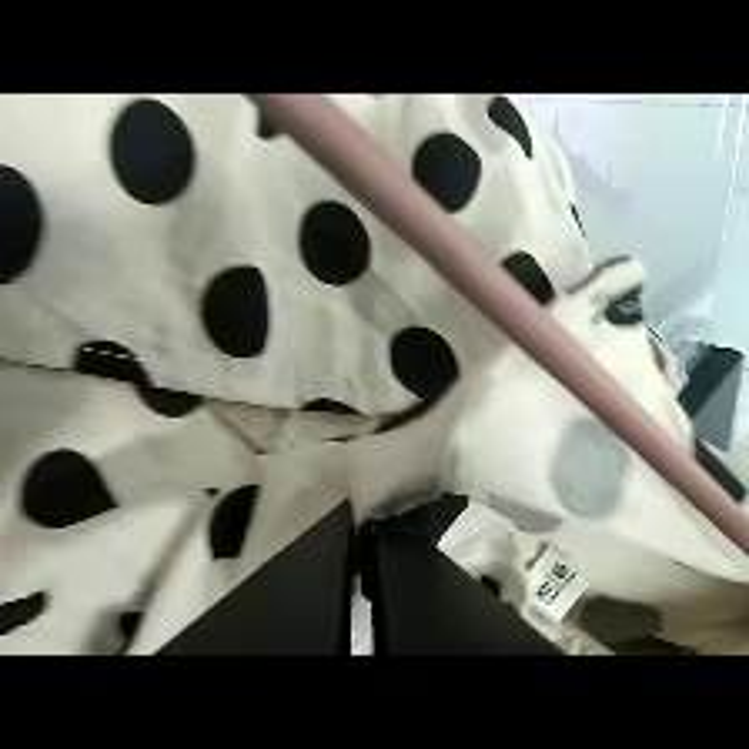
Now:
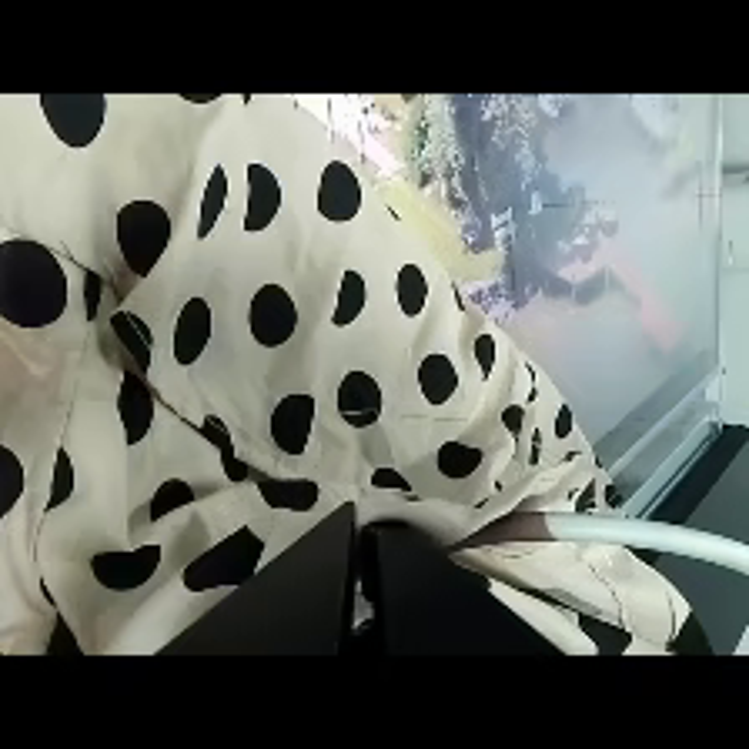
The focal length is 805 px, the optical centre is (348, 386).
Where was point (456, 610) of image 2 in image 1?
on the gripper
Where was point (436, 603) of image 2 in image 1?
on the gripper
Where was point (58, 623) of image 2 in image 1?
on the gripper
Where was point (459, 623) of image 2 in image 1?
on the gripper
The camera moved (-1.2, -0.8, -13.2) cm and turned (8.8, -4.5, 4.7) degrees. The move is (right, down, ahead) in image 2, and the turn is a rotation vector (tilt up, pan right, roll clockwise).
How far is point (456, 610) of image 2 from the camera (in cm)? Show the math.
Same point in image 1: it moves with the camera, so can't triangulate
Depth ≈ 11.4 cm
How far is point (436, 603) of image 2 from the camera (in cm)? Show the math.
Same point in image 1: it moves with the camera, so can't triangulate
Depth ≈ 11.6 cm
